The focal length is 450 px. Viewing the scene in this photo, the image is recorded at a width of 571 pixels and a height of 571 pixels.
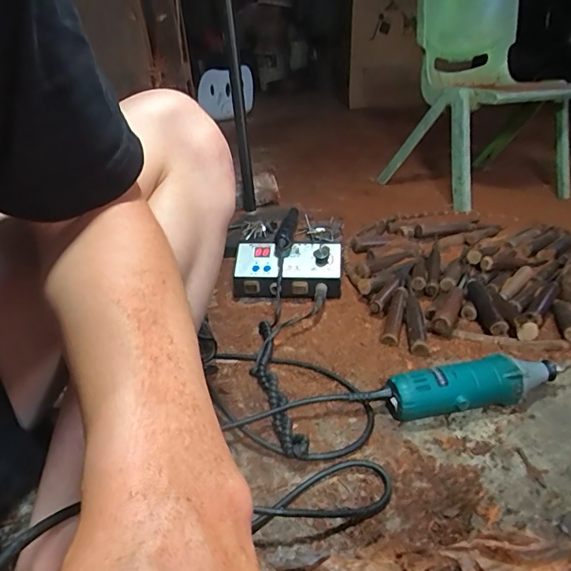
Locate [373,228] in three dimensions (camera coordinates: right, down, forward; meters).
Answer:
(0.193, -0.124, 1.014)

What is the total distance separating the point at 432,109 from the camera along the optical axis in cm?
113.5

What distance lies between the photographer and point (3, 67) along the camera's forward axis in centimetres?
20.5

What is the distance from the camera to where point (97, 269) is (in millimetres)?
229

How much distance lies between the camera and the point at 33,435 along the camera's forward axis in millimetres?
352

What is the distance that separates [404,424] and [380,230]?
55.7 cm

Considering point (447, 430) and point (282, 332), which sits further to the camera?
point (282, 332)

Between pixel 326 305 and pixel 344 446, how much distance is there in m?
0.285

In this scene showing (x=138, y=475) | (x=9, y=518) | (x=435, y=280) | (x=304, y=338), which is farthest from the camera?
(x=435, y=280)

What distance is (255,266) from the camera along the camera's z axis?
76.2 centimetres

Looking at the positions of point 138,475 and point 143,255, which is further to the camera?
point 143,255

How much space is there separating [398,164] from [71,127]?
1147mm

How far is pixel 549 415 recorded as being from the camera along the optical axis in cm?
51.8

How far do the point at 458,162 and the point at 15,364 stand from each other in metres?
1.040

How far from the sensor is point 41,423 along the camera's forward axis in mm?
359

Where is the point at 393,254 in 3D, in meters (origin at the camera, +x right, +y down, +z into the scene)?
(0.199, -0.057, 0.846)

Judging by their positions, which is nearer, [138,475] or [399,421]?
[138,475]

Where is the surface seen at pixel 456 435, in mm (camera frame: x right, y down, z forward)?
(186, 165, 500)

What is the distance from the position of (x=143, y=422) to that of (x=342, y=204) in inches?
44.75

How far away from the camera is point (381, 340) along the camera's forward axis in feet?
2.097

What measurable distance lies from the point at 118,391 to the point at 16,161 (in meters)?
0.134

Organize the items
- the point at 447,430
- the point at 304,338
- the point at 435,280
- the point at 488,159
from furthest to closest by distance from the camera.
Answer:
1. the point at 488,159
2. the point at 435,280
3. the point at 304,338
4. the point at 447,430

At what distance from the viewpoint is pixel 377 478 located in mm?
446
